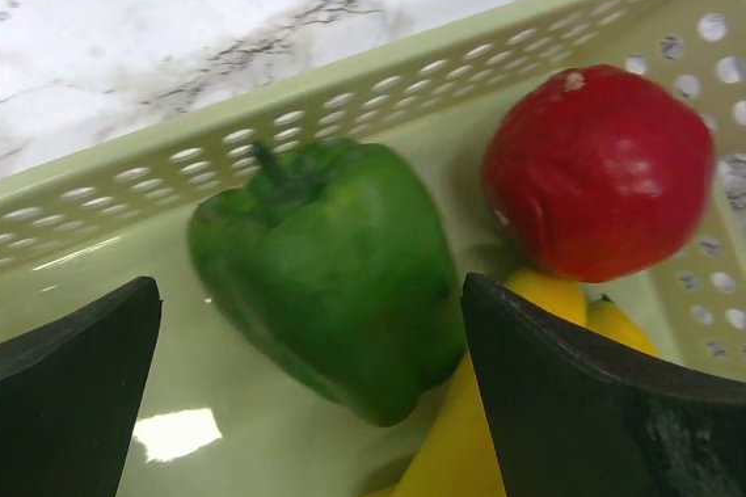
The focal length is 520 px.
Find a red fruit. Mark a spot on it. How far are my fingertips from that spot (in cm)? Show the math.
Where the fingertips would meet: pixel (308, 288), depth: about 14.9 cm
Red fruit: pixel (598, 164), depth: about 15.0 cm
Forward = object depth - fingertip depth = 15.0 - 14.9 = 0.1 cm
Right of the fingertips: about 8.5 cm
Down from the fingertips: about -3.6 cm
Distance = sqrt(forward^2 + right^2 + down^2) = sqrt(0.1^2 + 8.5^2 + (-3.6)^2) = 9.2 cm
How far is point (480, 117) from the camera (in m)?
0.220
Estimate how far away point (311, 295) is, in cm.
14.8
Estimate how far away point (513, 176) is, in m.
0.168
